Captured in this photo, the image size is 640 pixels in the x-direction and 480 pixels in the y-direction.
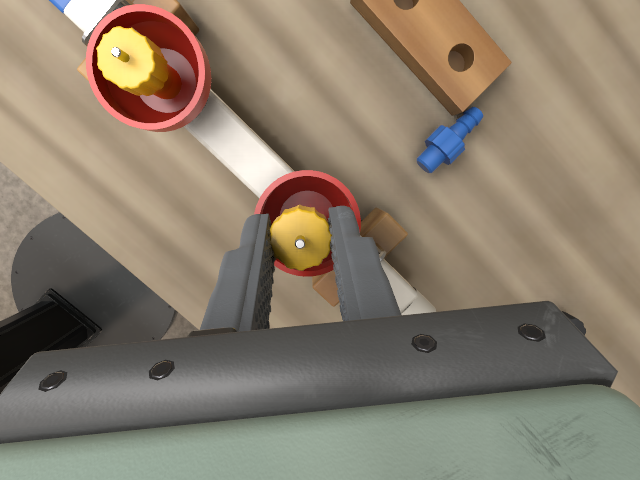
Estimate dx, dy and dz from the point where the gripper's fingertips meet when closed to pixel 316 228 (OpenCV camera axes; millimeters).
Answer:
(7, 0, -16)

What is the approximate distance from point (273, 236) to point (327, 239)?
0.022 m

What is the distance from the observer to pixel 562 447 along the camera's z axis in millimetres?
51

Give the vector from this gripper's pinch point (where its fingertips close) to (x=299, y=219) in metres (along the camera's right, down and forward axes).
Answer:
(0.000, -0.004, -0.017)

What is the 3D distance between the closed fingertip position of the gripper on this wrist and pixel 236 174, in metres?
0.091

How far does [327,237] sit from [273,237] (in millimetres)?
22

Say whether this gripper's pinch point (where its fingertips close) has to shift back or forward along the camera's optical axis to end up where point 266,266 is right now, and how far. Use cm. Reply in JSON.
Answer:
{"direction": "back", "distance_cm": 3.3}

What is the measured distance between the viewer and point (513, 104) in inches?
11.86

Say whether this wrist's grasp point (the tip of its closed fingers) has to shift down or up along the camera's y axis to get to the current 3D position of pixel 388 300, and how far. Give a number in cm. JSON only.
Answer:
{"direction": "down", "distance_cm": 2.1}

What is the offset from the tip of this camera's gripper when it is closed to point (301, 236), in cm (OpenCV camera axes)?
(0.1, 0.3, -1.9)

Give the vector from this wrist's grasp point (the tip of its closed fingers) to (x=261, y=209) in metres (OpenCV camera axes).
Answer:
(-0.023, -0.012, 0.033)

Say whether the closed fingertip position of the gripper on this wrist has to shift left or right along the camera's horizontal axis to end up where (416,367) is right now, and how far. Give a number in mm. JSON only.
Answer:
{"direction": "right", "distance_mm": 26}

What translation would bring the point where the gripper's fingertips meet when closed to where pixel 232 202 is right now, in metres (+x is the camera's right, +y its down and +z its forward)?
(-0.065, -0.027, 0.146)

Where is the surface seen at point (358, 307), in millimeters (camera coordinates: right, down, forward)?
(11, 19, 101)

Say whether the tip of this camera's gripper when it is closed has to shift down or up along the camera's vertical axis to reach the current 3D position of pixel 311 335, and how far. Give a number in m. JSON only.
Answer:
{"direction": "down", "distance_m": 0.024}

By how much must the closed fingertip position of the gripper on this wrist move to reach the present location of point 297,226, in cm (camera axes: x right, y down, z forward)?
(-0.1, -0.1, -1.7)

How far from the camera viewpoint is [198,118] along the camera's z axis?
22.6 centimetres

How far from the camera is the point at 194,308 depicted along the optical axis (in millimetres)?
326

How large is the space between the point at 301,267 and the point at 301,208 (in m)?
0.024

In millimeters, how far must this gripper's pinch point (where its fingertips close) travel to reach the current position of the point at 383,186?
165
